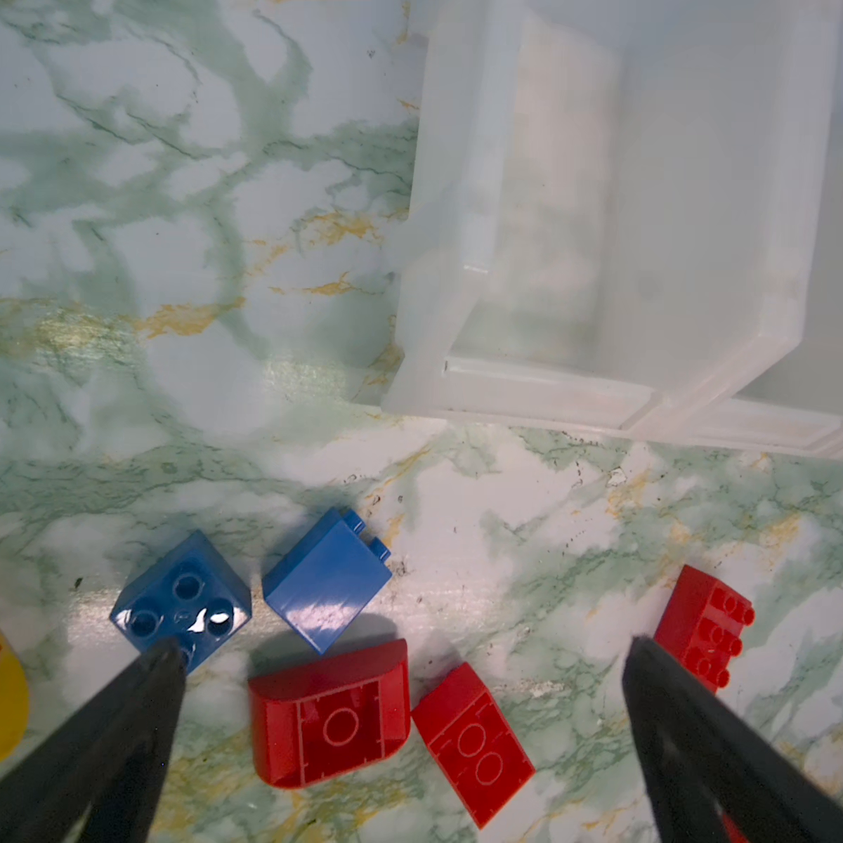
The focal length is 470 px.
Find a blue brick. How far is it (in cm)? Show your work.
Pixel: (331, 574)
Endpoints: (297, 545), (363, 607)
Size in pixels = sqrt((363 - 297)^2 + (607 - 545)^2) = 91 px
True size: about 3.5 cm
Depth = focal length * true size / size in pixels = 470 * 3.5 / 91 = 18.1 cm
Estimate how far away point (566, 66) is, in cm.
21.5
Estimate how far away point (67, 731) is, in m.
0.067
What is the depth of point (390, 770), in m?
0.208
